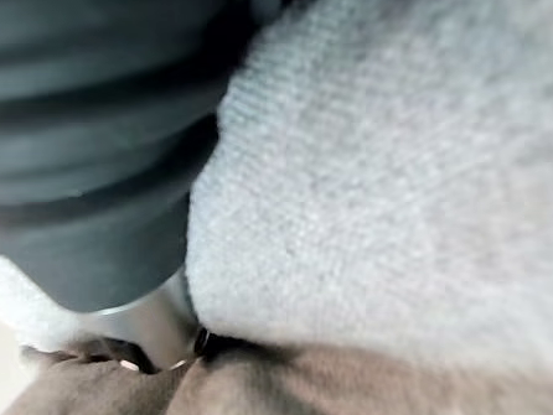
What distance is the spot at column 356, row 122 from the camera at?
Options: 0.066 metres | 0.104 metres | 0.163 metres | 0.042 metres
0.042 metres
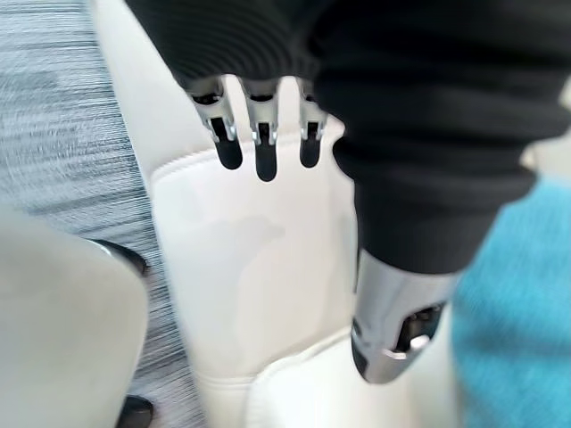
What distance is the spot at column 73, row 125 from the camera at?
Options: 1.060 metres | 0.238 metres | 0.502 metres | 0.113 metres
0.502 metres
